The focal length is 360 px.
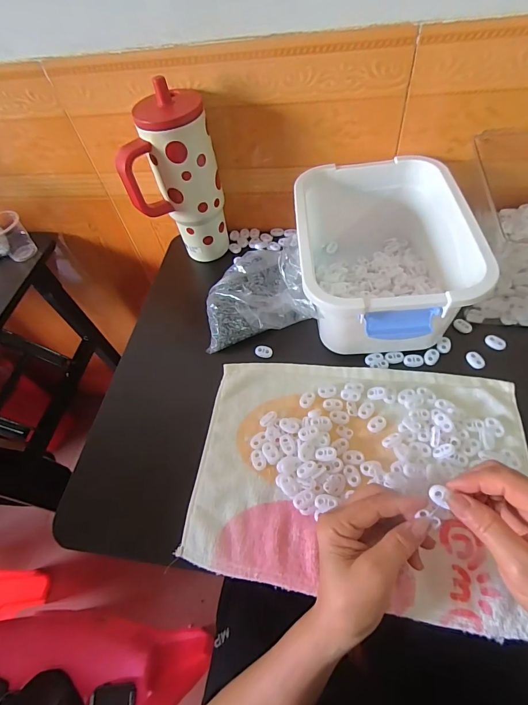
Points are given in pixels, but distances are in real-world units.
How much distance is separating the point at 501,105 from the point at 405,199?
0.449 feet

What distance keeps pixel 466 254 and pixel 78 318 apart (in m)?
0.774

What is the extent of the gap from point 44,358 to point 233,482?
1.961 ft

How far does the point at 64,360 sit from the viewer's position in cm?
80.4

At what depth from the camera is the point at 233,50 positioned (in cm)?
41.5

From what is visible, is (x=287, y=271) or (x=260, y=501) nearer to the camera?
(x=260, y=501)

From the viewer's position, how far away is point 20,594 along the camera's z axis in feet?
3.229

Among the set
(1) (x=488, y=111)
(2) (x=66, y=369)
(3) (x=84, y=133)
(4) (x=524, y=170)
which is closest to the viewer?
(1) (x=488, y=111)

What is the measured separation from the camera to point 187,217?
20.15 inches

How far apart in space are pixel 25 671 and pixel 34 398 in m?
0.758

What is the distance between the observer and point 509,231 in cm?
48.7

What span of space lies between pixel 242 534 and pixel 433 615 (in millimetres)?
177

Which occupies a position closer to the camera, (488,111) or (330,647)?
(330,647)

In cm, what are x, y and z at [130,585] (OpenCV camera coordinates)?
(-36.2, 63.3, 97.5)

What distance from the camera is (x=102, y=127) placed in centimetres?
51.8

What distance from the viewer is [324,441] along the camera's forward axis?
383 millimetres

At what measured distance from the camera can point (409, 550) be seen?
0.277 m

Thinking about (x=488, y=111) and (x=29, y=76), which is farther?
(x=29, y=76)

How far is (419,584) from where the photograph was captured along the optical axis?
1.027 ft

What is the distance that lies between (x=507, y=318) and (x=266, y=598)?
1.651ft

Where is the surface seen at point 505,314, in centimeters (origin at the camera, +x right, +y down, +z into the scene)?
(30.5, -4.8, 45.4)

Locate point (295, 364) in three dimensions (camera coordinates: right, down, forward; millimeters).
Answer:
(40, 16, 454)

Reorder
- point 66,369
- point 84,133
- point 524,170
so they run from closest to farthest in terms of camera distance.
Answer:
point 524,170
point 84,133
point 66,369
